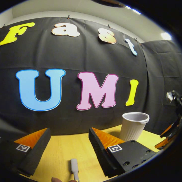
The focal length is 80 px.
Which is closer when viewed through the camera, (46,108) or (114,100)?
(46,108)

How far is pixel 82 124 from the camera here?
61.4cm

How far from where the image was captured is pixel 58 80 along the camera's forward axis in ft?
1.598

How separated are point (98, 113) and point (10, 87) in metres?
0.727

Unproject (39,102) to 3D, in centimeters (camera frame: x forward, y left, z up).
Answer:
(44.4, 33.1, -8.7)

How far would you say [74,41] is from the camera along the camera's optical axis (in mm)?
526

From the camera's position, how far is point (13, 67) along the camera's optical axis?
1.124 ft

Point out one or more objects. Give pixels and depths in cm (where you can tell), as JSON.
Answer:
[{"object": "pale ceiling", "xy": [85, 10]}, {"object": "bright light", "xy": [166, 36]}, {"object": "black cloth wall", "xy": [70, 55], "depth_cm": 51.8}]

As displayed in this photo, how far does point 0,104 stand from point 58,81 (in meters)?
0.517

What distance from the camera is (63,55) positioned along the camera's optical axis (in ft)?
1.633

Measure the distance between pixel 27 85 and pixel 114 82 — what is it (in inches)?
26.03

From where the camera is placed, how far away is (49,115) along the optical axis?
49.2 cm

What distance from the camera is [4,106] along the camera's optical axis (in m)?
0.325

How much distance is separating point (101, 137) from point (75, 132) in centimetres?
61.7

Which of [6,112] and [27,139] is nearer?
[27,139]

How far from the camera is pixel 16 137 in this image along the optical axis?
1.207 feet

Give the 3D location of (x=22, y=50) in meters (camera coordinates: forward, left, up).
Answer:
(0.356, 0.462, 0.355)
